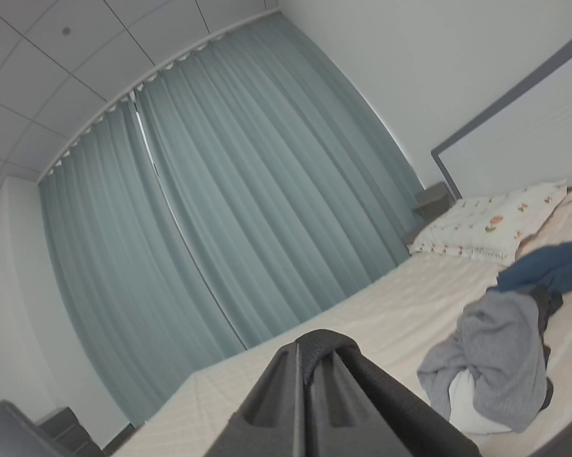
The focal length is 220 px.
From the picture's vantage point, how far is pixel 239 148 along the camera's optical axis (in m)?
1.526

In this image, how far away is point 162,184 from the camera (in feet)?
5.082

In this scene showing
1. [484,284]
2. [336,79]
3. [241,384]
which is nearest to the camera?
[484,284]

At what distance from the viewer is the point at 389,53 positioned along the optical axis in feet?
3.149

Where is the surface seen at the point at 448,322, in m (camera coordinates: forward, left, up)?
(0.429, -0.404, -0.237)

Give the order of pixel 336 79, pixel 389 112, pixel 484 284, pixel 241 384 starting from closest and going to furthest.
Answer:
1. pixel 484 284
2. pixel 241 384
3. pixel 389 112
4. pixel 336 79

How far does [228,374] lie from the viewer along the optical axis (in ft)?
3.005

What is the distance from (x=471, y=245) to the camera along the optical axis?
0.615 m

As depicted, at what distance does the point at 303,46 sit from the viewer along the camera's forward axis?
1.585 metres

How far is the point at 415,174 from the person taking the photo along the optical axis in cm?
142.7

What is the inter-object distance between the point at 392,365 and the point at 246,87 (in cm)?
196.4

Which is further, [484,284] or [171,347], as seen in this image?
[171,347]

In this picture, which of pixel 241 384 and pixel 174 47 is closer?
pixel 241 384

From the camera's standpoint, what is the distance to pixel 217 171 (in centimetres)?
152.2

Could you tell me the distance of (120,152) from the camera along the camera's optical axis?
161.7 cm

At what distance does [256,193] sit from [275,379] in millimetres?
1465

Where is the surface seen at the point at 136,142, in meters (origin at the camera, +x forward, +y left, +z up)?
(1.611, 1.319, 0.754)

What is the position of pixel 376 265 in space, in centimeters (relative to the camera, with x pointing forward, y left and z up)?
(138.8, -61.3, -25.3)

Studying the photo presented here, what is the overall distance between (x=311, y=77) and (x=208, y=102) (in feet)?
2.828

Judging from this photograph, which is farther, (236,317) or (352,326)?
(236,317)

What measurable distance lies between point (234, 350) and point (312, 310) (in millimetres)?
632

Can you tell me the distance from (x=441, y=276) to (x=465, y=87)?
0.840 metres

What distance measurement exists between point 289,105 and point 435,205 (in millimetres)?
1286
